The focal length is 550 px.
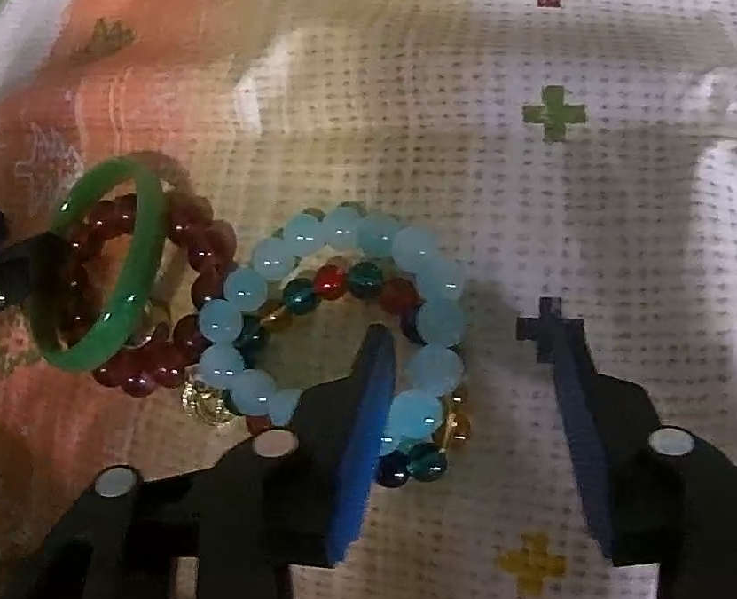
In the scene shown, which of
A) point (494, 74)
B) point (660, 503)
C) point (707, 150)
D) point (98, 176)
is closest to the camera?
point (660, 503)

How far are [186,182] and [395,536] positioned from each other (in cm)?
12.0

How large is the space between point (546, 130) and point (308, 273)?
0.240 ft

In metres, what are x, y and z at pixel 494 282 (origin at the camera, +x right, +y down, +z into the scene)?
(0.030, -0.004, 0.130)

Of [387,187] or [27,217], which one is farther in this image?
[27,217]

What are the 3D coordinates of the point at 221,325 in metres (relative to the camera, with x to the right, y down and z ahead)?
(-0.039, 0.008, 0.140)

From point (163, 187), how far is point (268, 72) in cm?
5.1

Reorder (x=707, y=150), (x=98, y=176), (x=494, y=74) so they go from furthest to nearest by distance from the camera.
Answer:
(x=98, y=176) > (x=494, y=74) > (x=707, y=150)

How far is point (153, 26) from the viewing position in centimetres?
19.0

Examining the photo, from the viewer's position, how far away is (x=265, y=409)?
0.13m

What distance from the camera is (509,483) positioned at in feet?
0.39

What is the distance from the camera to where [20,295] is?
16.1 centimetres

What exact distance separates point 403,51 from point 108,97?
0.11m

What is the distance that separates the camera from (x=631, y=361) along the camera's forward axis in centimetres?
11.5

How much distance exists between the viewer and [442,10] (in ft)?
0.49

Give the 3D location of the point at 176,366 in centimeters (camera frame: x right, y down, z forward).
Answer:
(-5.6, 2.1, 15.1)

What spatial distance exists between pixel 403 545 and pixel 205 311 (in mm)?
77

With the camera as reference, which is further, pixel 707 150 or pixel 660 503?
pixel 707 150

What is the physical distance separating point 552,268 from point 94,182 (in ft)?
0.51

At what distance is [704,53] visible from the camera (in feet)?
0.39

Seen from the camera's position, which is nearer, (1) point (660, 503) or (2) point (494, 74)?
(1) point (660, 503)

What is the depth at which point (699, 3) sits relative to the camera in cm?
12.7

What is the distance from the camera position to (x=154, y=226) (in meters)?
0.15
